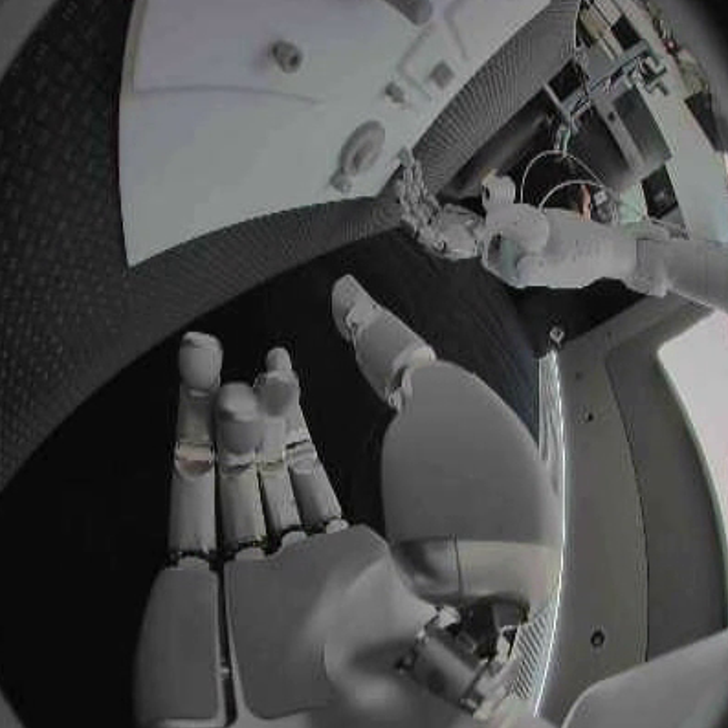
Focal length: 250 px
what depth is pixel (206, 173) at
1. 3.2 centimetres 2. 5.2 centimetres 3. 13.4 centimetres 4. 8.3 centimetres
3
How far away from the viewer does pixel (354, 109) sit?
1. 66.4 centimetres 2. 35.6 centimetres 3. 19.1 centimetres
3
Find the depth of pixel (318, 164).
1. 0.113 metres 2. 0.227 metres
2
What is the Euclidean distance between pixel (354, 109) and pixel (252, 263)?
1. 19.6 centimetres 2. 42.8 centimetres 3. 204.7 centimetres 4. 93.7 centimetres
1
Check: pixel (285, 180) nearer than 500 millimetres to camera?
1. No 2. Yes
2
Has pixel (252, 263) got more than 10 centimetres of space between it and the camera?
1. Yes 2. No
1
